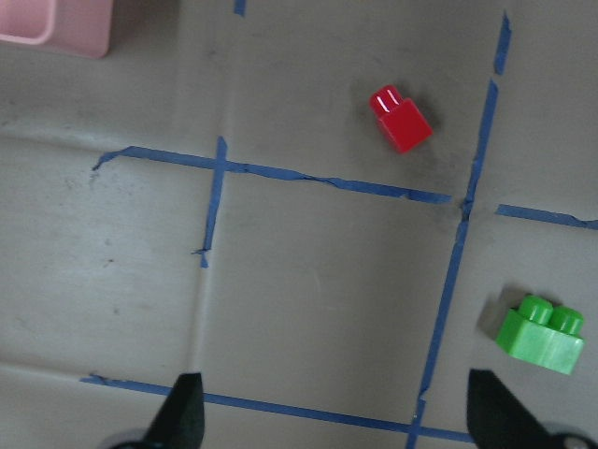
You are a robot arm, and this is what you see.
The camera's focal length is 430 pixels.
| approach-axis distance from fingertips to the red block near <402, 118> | 9in |
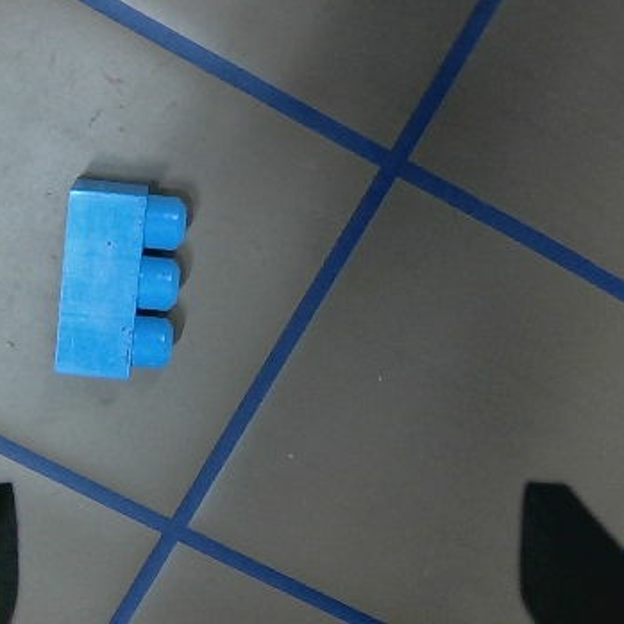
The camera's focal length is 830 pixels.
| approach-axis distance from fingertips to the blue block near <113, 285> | 10in |
